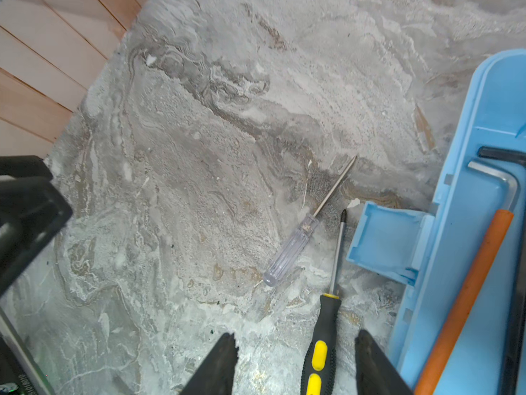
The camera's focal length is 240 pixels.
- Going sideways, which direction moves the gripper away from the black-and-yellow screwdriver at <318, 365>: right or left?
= left
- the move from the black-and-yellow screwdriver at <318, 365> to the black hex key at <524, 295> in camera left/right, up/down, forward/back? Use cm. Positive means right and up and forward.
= [+14.5, +5.3, -1.2]
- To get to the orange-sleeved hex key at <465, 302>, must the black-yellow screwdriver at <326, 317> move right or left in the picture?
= right
